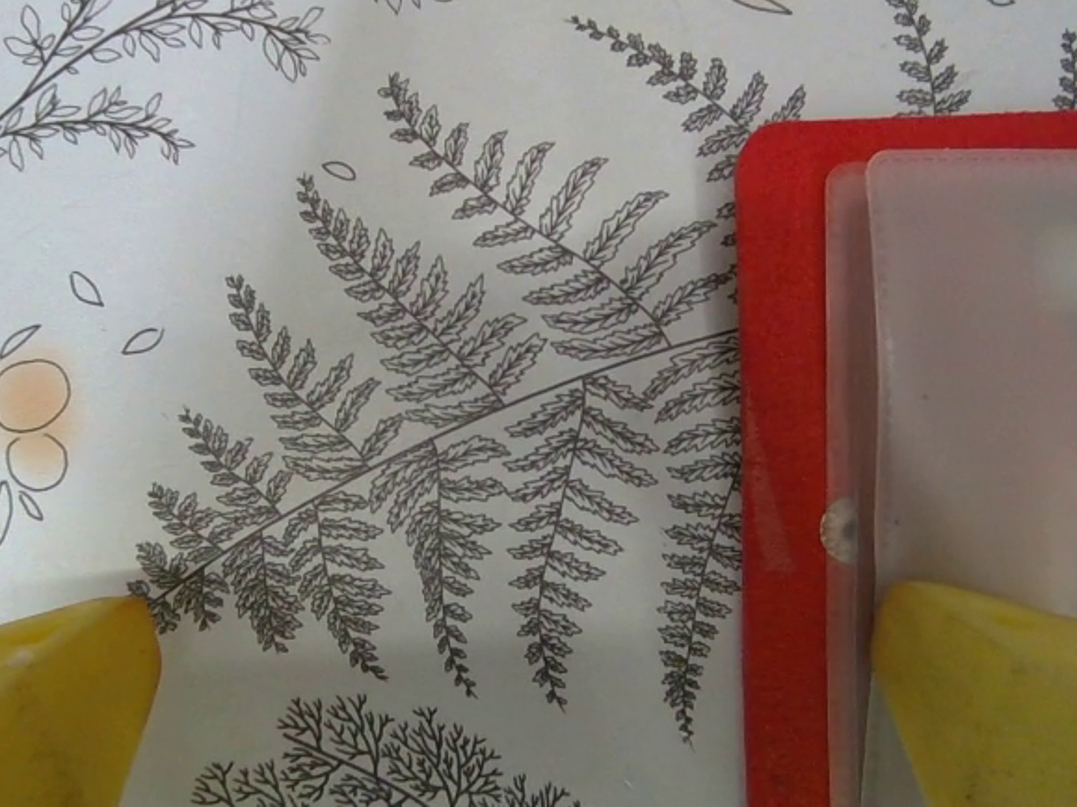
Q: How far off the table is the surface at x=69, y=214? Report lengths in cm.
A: Around 0.0 centimetres
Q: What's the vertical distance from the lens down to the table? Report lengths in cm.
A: Around 10.3 centimetres
